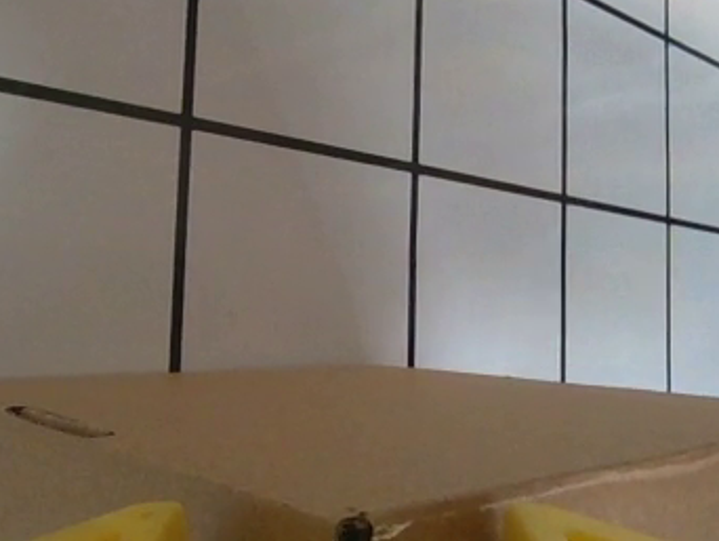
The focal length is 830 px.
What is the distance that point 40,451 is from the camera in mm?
135

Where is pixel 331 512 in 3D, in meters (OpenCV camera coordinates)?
(-0.003, 0.024, 0.085)

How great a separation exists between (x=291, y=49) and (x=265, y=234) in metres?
0.062

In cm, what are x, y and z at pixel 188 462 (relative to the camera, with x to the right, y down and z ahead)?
(-2.3, 2.5, 10.9)

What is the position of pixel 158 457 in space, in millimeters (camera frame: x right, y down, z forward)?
(-27, 25, 112)

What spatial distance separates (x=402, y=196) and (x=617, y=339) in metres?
0.162

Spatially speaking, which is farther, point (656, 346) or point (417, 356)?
point (656, 346)

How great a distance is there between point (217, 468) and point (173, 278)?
14.2 cm

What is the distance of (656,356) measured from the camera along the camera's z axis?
1.439ft

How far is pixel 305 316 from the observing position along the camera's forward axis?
10.81 inches

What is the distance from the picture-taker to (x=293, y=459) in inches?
4.45

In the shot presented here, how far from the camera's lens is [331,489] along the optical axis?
96 millimetres

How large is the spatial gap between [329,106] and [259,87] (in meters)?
0.030

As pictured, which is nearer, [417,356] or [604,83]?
[417,356]

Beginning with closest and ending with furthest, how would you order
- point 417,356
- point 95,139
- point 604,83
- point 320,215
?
point 95,139
point 320,215
point 417,356
point 604,83

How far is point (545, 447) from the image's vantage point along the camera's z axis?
0.420 ft

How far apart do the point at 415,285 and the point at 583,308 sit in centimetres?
11.5

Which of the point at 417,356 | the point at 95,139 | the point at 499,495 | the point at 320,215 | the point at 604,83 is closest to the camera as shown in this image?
the point at 499,495

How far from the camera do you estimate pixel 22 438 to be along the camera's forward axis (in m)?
0.142

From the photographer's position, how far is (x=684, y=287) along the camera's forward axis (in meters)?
0.461

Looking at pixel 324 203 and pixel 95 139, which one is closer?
pixel 95 139

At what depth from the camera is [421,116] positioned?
316 millimetres

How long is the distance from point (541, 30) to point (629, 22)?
0.272 ft
